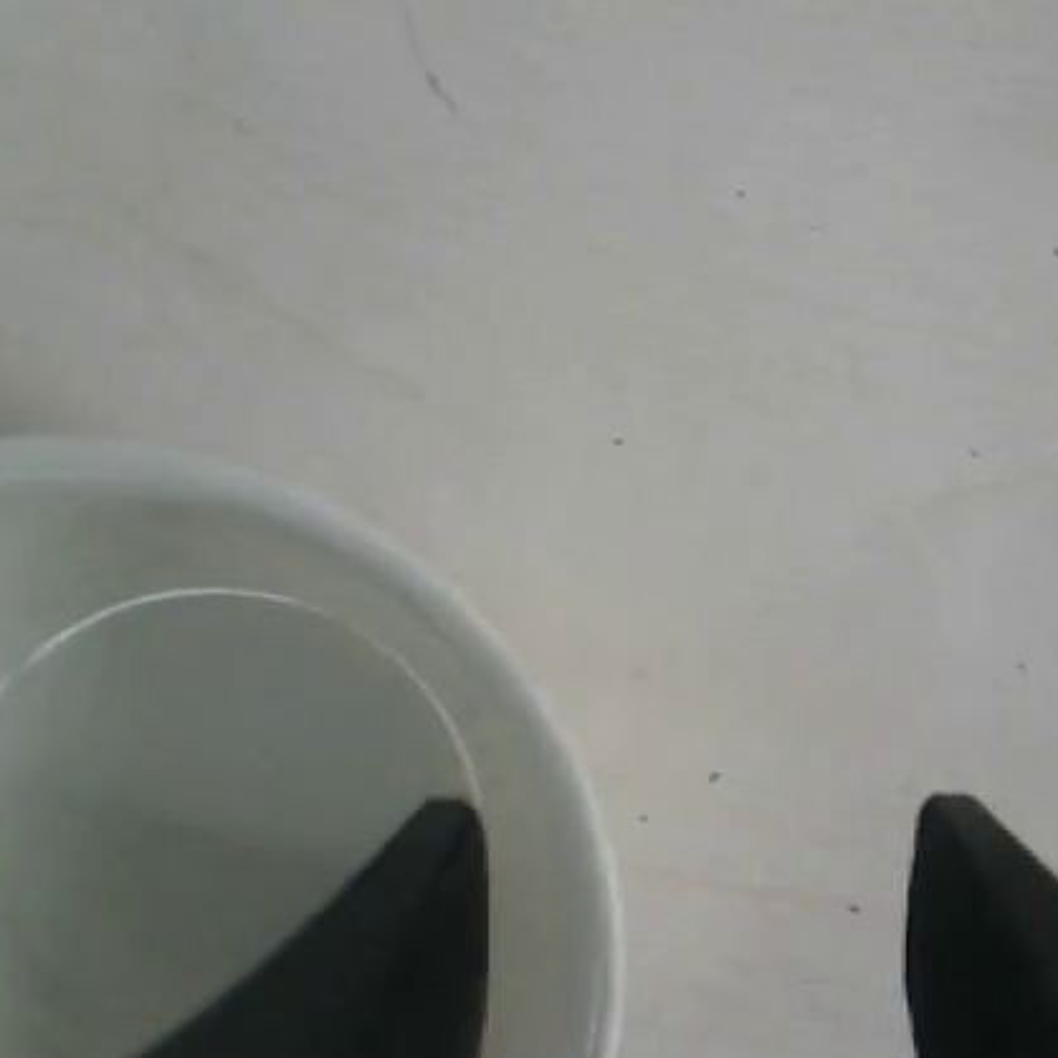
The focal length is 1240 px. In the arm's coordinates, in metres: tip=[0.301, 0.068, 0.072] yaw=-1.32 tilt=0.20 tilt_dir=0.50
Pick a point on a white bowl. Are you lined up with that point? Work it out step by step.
White bowl: pixel (183, 689)
Spot straight below the gripper: (718, 676)
Offset right in the picture ≈ -0.083 m
Offset up in the picture ≈ -0.002 m
Picture right, in the arm's axes = (cos(yaw), sin(yaw)) = (cos(-1.32), sin(-1.32)) = (0.248, -0.969)
Picture up, in the arm's axes = (-sin(yaw), cos(yaw)) = (0.969, 0.248)
Move = offset right × picture right + offset up × picture up = -0.083 × (0.248, -0.969) + (-0.002) × (0.969, 0.248) = (-0.023, 0.080) m
New position = tip + move = (0.301, 0.068) + (-0.023, 0.080) = (0.278, 0.148) m
Length of the move = √((-0.023)² + 0.080²) = 0.083 m
Lined up (within 0.02 m)? 0.083 ≥ 0.02, so no
